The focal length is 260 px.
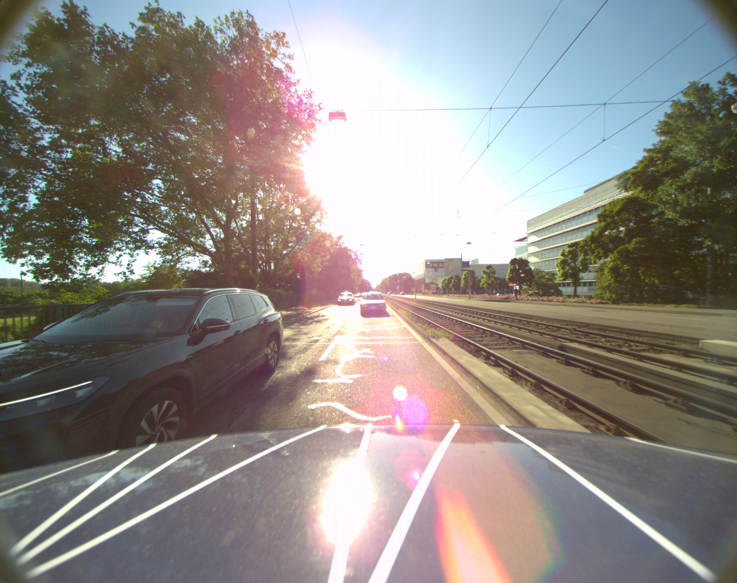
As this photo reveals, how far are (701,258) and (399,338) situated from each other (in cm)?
2622

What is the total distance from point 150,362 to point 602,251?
28.6 m

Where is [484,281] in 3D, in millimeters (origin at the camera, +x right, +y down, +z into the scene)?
(22697, -2521, 51084)

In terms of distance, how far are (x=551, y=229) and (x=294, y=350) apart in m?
90.4

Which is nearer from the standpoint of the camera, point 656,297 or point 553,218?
point 656,297

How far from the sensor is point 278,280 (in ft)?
118

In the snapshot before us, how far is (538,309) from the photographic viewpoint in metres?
20.4

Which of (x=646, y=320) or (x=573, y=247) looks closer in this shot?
(x=646, y=320)

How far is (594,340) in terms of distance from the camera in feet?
27.8

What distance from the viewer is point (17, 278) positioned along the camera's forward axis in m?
9.01

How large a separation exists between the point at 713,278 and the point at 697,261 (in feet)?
21.4

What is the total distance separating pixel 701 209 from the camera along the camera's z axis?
52.0ft

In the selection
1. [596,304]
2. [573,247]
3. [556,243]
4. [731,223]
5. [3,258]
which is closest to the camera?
[3,258]

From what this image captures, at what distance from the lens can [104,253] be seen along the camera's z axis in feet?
53.8

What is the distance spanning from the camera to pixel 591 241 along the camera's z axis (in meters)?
22.3

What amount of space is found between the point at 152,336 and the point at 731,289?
28.2 meters

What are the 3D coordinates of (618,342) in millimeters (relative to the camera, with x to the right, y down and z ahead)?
(7288, 1418, 7580)

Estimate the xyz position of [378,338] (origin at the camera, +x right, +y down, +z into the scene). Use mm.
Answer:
(306, 1532, 9108)

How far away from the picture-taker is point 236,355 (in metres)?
3.71

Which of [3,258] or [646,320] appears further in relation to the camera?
[646,320]

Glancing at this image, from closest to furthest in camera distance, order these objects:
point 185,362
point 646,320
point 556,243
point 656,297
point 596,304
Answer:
point 185,362 < point 646,320 < point 596,304 < point 656,297 < point 556,243

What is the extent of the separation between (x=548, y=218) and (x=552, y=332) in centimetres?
8488

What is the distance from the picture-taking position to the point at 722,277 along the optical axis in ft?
55.7
